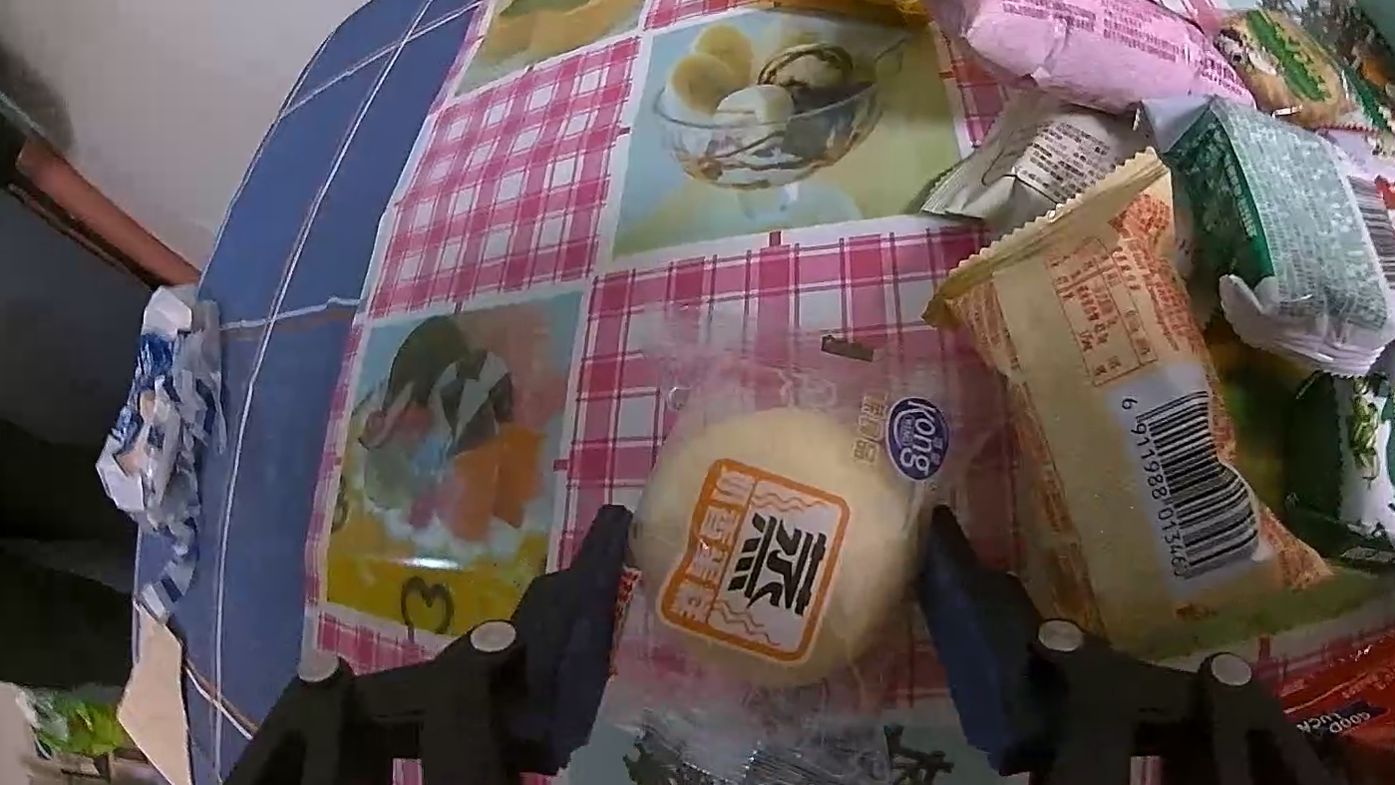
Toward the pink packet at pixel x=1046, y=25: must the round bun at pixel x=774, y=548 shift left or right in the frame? right
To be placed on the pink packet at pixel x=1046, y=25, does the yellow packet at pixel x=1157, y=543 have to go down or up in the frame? up
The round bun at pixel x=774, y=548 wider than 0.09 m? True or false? false
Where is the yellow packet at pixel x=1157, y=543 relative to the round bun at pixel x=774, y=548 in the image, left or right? right
